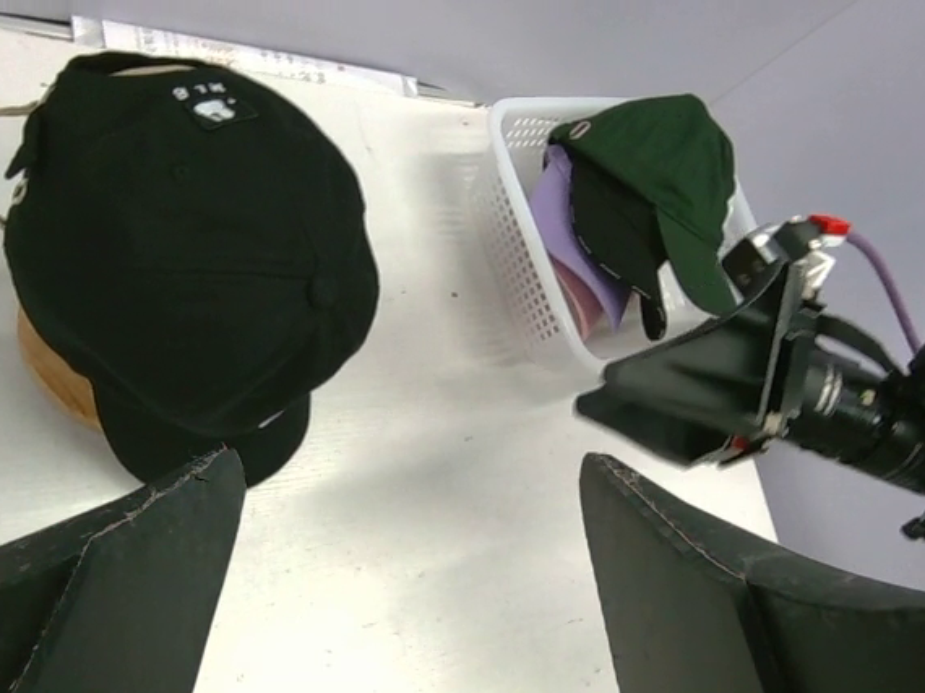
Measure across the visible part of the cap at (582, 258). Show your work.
Actual size: about 16.4 cm
Endpoints: (542, 170), (614, 328)
Apparent size = sqrt((614 - 542)^2 + (328 - 170)^2) = 174 px
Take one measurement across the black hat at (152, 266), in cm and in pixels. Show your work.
Actual size: about 16.8 cm
Endpoints: (8, 260), (377, 277)
Apparent size = sqrt((377 - 8)^2 + (277 - 260)^2) = 369 px
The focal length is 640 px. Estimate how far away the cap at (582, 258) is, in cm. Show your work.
Depth = focal length * actual size / apparent size = 640 * 16.4 / 174 = 60.3 cm
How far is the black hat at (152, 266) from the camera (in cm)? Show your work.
Depth = focal length * actual size / apparent size = 640 * 16.8 / 369 = 29.1 cm
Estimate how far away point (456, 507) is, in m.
0.563
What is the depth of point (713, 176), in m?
0.600
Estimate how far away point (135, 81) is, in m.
0.269
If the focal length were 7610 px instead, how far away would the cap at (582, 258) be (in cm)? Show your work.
Depth = focal length * actual size / apparent size = 7610 * 16.4 / 174 = 717.3 cm
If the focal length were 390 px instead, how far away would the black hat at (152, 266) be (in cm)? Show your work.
Depth = focal length * actual size / apparent size = 390 * 16.8 / 369 = 17.8 cm
